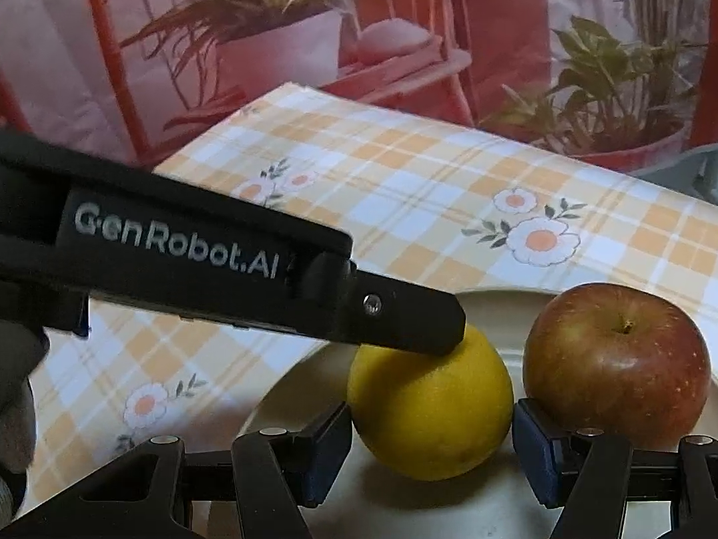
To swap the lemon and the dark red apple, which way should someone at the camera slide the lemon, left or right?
right
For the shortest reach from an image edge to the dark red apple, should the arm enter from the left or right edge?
right
